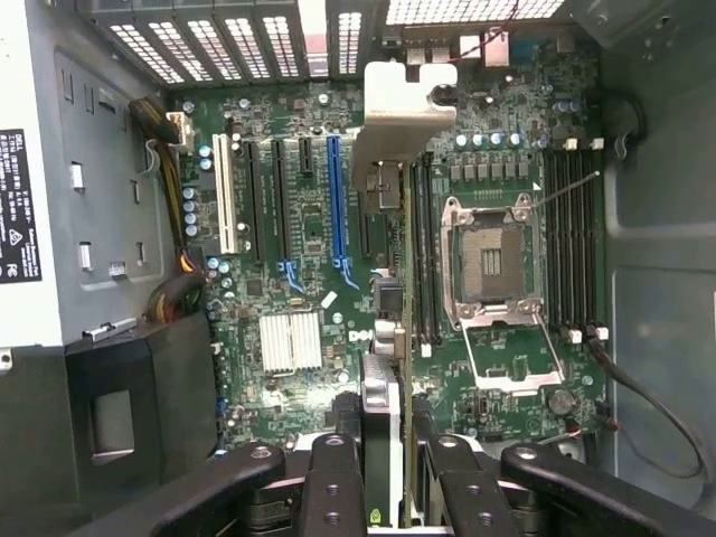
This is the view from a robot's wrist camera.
Input: Compare the depth of the empty CPU socket at <491, 256> and the gpu at <386, 413>. Which is farther?
1: the empty CPU socket
2: the gpu
Output: 1
Input: What distance separates the surface at <612, 395> from the camera?
1: 34.6 cm
2: 23.7 cm
3: 50.5 cm
4: 16.2 cm
Output: 1
Input: Tell me: the surface at <465, 152> or the surface at <322, 55>, which is nearer the camera?
1: the surface at <322, 55>
2: the surface at <465, 152>
Output: 1
Input: For this image, is the surface at <173, 248> less than 60 cm away from the camera?
1: No
2: Yes
Output: 2
Input: Give me the depth of the surface at <269, 203>.
1: 332.8 cm
2: 33.1 cm
3: 71.5 cm
4: 154.3 cm
Output: 2
Input: For the log: distance between the surface at <269, 203> and the gpu at <386, 413>?
1: 11.5 cm
2: 23.6 cm
Output: 2
Input: Give an estimate of the distance between the surface at <465, 152> and the empty CPU socket at <491, 256>.
1: 3.9 cm
2: 8.2 cm
3: 17.1 cm
Output: 2
